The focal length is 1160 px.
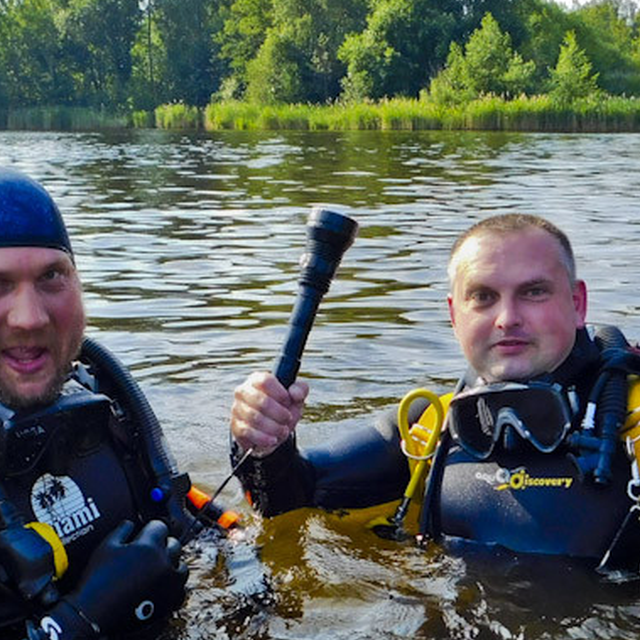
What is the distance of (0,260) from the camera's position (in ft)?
11.0

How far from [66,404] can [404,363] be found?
4.29 metres

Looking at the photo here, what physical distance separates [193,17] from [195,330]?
7585cm

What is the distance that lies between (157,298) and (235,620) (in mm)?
6367

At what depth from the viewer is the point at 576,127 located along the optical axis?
38.2 m

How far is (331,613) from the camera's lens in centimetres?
394

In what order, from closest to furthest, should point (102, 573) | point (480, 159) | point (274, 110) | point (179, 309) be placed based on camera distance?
point (102, 573) → point (179, 309) → point (480, 159) → point (274, 110)

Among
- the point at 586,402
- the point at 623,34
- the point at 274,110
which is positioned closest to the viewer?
the point at 586,402

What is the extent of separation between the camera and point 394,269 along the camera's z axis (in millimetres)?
11217

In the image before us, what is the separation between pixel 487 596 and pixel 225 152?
2710 cm

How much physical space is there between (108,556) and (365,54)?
54379mm

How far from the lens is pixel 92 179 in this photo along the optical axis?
909 inches

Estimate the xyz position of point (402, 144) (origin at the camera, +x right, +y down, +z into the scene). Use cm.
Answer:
(215, -456, 3097)

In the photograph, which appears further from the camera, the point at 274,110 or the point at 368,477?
the point at 274,110

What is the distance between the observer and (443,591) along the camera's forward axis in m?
4.01

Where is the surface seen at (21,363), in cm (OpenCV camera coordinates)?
(-88, 13, 340)

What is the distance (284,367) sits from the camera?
3.71 metres

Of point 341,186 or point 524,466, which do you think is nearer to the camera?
point 524,466

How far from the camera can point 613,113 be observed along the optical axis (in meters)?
37.5

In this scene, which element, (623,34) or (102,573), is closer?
(102,573)

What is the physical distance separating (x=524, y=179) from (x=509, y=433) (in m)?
16.4

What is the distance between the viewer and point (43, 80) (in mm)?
79354

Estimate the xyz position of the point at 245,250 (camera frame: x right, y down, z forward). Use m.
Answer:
(-0.79, -0.72, 12.35)
